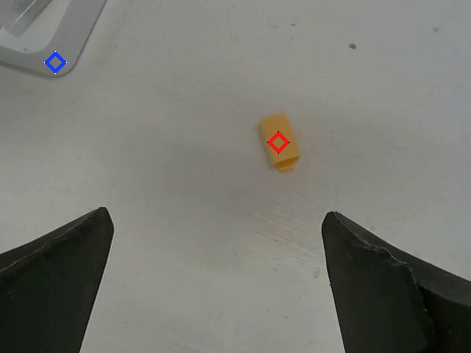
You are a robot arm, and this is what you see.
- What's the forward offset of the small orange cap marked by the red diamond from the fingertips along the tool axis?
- 0.136 meters
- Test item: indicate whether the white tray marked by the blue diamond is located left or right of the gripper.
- Left
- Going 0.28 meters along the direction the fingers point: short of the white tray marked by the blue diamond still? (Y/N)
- N
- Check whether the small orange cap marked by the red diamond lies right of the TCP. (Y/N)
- Y
